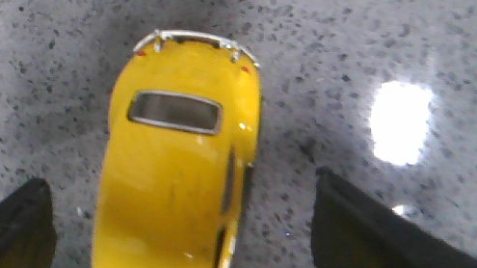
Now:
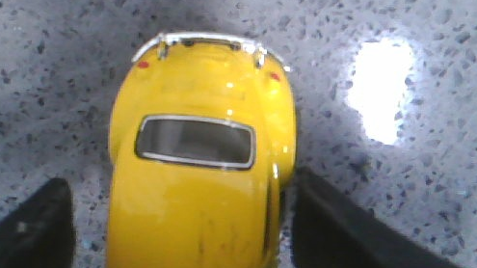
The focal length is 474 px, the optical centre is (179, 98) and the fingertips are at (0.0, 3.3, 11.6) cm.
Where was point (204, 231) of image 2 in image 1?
[175, 181]
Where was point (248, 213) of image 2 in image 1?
[211, 168]
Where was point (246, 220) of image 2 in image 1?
[209, 173]
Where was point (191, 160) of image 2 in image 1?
[170, 125]
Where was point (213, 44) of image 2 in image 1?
[198, 42]
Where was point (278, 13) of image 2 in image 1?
[241, 20]
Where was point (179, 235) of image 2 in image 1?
[156, 183]
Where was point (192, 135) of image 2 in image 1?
[173, 106]
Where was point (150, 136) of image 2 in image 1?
[140, 105]
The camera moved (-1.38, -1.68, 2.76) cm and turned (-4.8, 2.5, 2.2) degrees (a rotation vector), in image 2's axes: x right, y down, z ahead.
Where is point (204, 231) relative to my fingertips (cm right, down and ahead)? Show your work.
In image 1: (175, 181)
Lens distortion: small
Corrected for the turn = (175, 181) rotated by (4.8, -2.5, -2.2) degrees = (157, 141)
Shift in y = 141 - 231 = -90 px
Pixels from centre = 141 - 98 = 43 px
Depth = (focal length * move down - pixels from centre * move ahead) / shift = (474 * (-1.68) - 43 * 2.76) / (-90) = (-796.32 - 118.68) / (-90) = -915 / (-90) = 10.2 cm
Right of the camera = (x - centre x) * depth / focal length = (204 - 179) * 10.2 / 474 = 0.5 cm
Down from the camera = (y - centre y) * depth / focal length = (231 - 98) * 10.2 / 474 = 2.9 cm
From the fingertips = (right, down, depth) - fingertips = (0.5, 2.9, 10.2) - (0.0, 3.3, 11.6) = (0.5, -0.4, -1.4) cm
Between the fingers? yes
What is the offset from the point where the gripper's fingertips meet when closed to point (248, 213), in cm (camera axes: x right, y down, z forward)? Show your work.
In image 1: (211, 168)
Lens distortion: small
Corrected for the turn = (211, 168) rotated by (4.8, -2.5, -2.2) degrees = (192, 127)
Shift in y = 127 - 213 = -86 px
Pixels from centre = 127 - 98 = 29 px
Depth = (focal length * move down - pixels from centre * move ahead) / shift = (474 * (-1.68) - 29 * 2.76) / (-86) = (-796.32 - 80.04) / (-86) = -876.36 / (-86) = 10.2 cm
Right of the camera = (x - centre x) * depth / focal length = (248 - 179) * 10.2 / 474 = 1.5 cm
Down from the camera = (y - centre y) * depth / focal length = (213 - 98) * 10.2 / 474 = 2.5 cm
From the fingertips = (right, down, depth) - fingertips = (1.5, 2.5, 10.2) - (0.0, 3.3, 11.6) = (1.5, -0.8, -1.4) cm
Between the fingers? maybe
